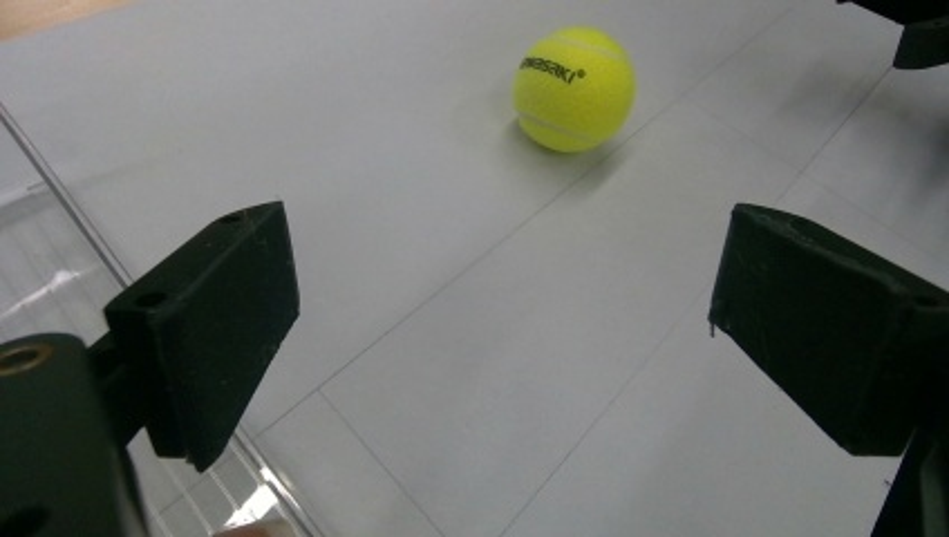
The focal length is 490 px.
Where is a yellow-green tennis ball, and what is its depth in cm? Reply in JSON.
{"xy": [574, 81], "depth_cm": 24.4}
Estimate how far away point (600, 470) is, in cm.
20.0
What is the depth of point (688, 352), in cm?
23.5
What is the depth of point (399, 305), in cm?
22.7
